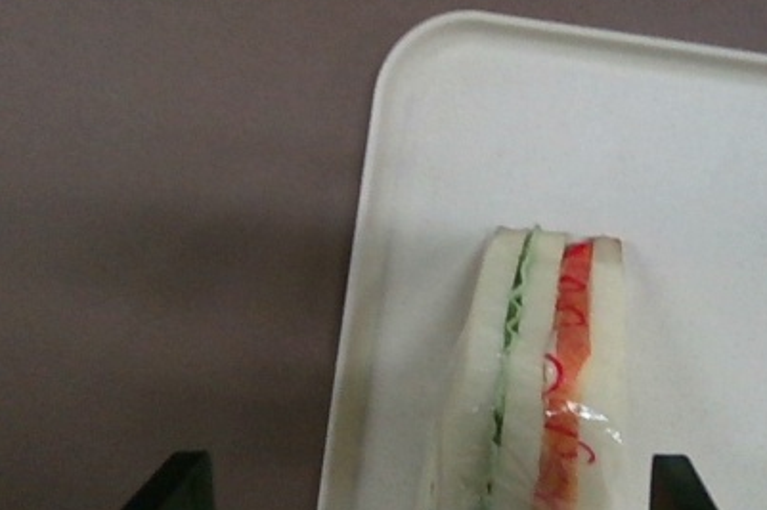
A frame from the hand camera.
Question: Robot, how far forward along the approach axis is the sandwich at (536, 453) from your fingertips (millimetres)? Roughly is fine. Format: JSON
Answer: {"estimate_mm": 38}

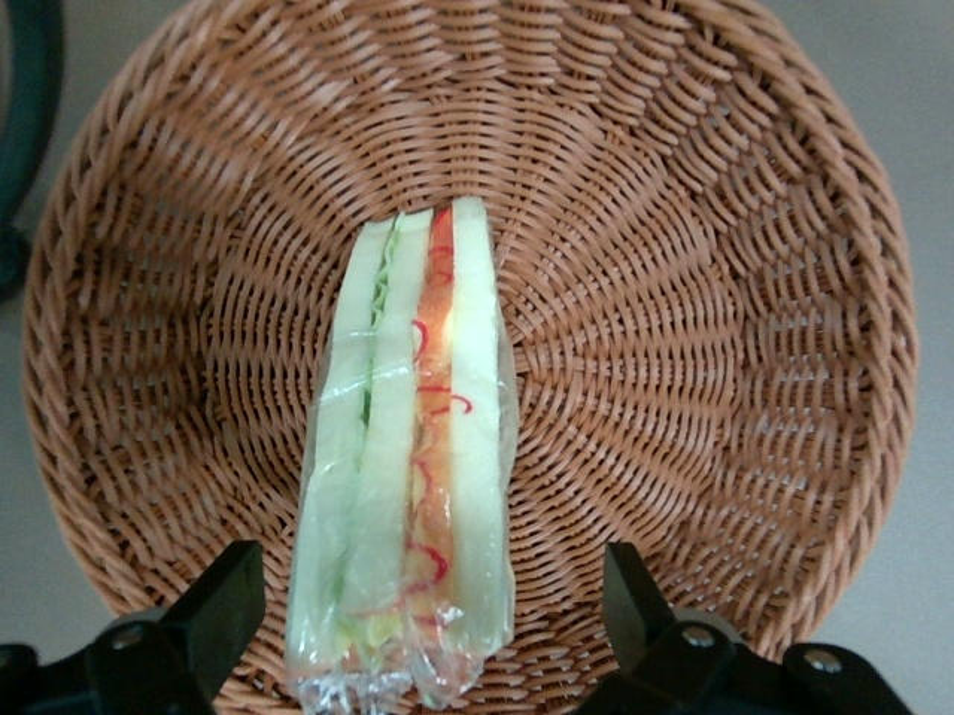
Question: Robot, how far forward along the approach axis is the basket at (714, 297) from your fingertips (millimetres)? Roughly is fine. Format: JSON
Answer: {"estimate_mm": 74}

